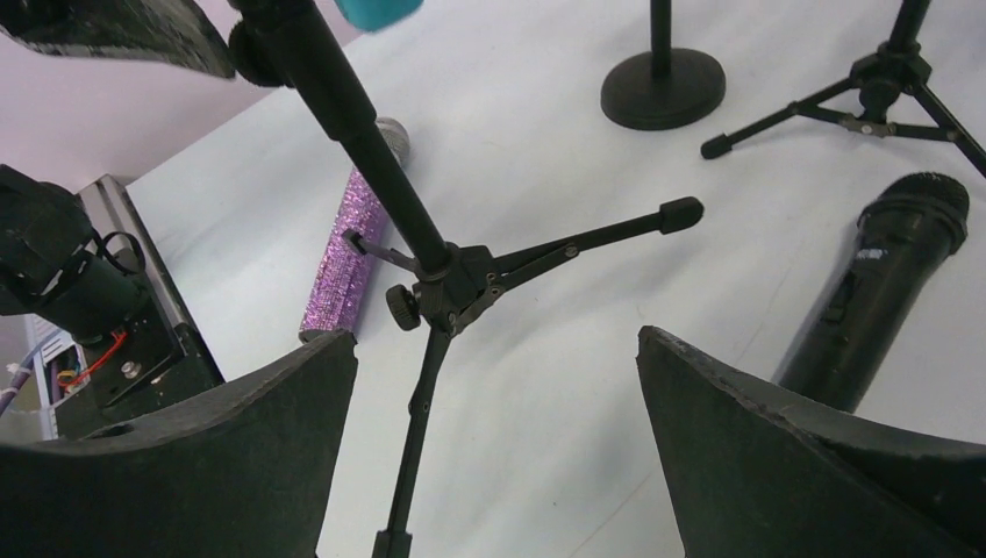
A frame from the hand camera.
Does the tripod seen at 888,74 lie on the left-hand or right-hand side of the gripper? Answer: right
Should the jaws be shifted right to match up with the mic seen at 912,223? Reply YES or NO. Answer: YES
Find the distance between the mic seen at 912,223 and the camera. Measure in centimetres. Answer: 27.1
What is the fingertip distance to the purple glitter microphone in centimetres? Answer: 24.6
